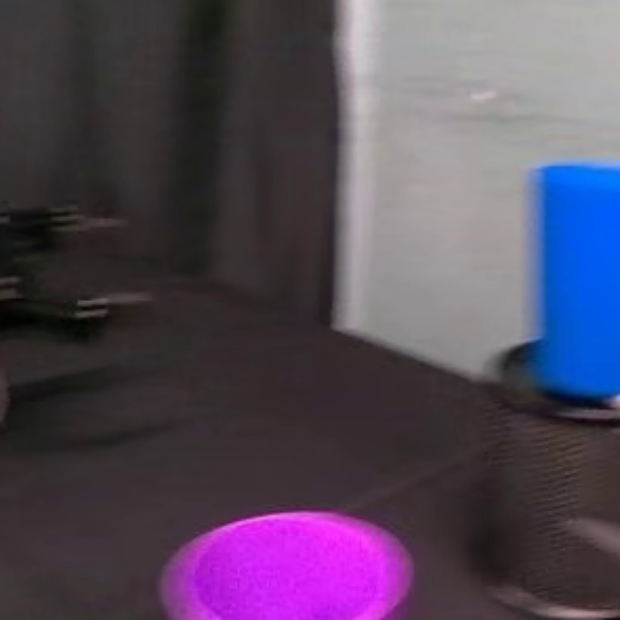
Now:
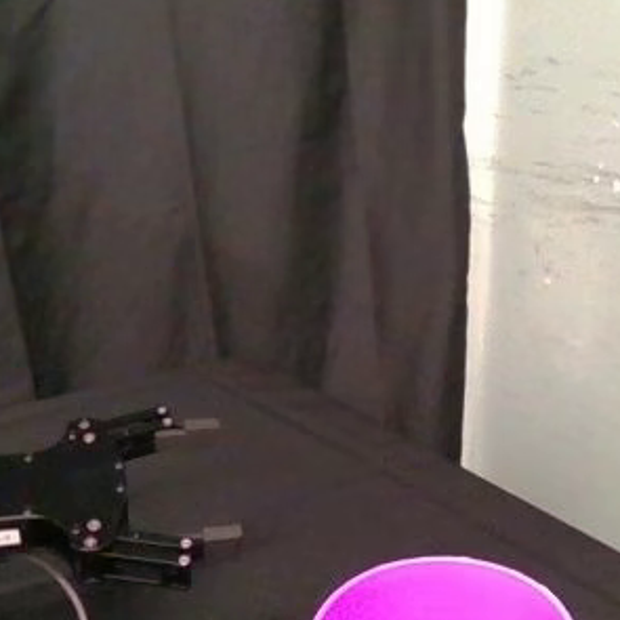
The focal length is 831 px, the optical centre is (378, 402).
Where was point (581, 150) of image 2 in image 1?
[451, 63]
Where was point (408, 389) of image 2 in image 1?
[289, 295]
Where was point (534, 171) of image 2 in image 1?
[409, 85]
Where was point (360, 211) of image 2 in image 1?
[244, 116]
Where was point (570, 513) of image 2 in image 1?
hidden
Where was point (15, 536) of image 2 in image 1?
out of view
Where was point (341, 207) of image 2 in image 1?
[226, 110]
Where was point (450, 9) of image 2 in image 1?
out of view
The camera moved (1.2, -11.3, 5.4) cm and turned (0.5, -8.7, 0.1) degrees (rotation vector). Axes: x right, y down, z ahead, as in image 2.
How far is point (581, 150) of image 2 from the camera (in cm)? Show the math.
In image 1: (451, 63)
Lens distortion: small
Without the rotation = (451, 63) rotated by (-0.5, 8.7, -0.1) degrees = (580, 63)
Parallax in y = 63 - 150 = -87 px
Pixels from centre = 63 - 402 = -339 px
Depth = (focal length * move down - pixels from centre * move ahead) / parallax = (831 * (-11.3) - (-339) * 5.4) / (-87) = (-9390.3 - (-1830.6)) / (-87) = -7559.7 / (-87) = 86.9 cm
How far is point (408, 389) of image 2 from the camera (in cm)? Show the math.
In image 1: (289, 295)
Lens distortion: small
Without the rotation = (289, 295) rotated by (-0.5, 8.7, -0.1) degrees = (415, 303)
Parallax in y = 303 - 389 = -86 px
Pixels from centre = 303 - 402 = -99 px
Depth = (focal length * move down - pixels from centre * move ahead) / parallax = (831 * (-11.3) - (-99) * 5.4) / (-86) = (-9390.3 - (-534.6)) / (-86) = -8855.7 / (-86) = 103.0 cm
